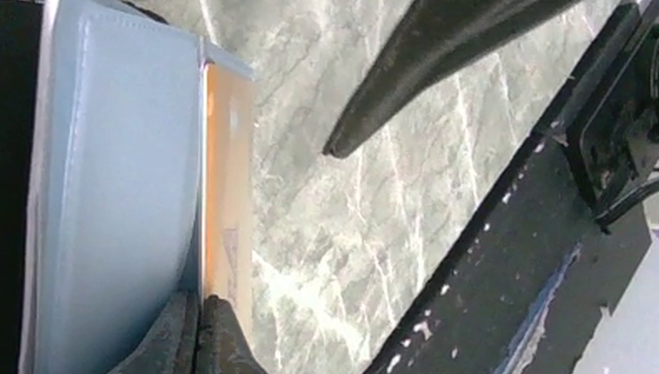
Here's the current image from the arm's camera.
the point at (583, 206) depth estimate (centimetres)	40.4
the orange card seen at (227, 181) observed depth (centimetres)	14.2
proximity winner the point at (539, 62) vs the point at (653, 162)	point at (539, 62)
